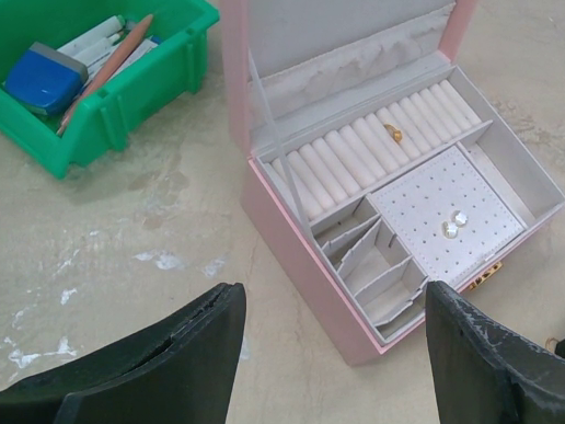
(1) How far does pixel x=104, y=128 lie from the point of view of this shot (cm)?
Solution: 38.9
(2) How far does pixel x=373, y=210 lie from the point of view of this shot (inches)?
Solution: 14.1
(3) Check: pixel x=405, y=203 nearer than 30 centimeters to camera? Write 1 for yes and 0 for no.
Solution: 0
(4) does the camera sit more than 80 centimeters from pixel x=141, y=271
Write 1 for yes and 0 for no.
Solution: 0
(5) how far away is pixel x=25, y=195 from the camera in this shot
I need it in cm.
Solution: 40.3
